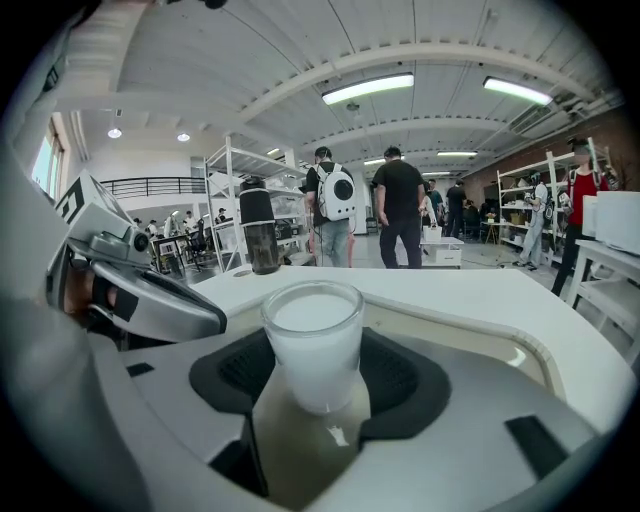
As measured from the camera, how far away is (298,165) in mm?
3364

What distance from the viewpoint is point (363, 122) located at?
2499mm

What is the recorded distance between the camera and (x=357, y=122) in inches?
103.55

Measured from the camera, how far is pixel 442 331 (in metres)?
0.127

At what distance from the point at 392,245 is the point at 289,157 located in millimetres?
3130

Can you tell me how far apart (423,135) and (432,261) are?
3494mm

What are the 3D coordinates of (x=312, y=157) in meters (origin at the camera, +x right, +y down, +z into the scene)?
(-0.188, -2.830, 3.992)

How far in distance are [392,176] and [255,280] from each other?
5.314 ft

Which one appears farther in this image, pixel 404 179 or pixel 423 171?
pixel 423 171

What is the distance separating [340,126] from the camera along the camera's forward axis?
278.0cm

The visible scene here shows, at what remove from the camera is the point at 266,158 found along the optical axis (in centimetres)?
192.7

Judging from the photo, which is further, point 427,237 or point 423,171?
point 423,171

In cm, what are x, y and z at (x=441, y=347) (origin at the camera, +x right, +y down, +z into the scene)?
(12.0, 9.1, 10.9)

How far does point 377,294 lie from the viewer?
0.762 feet

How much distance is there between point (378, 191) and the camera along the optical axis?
4.775 feet

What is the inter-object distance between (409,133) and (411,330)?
186.77 inches
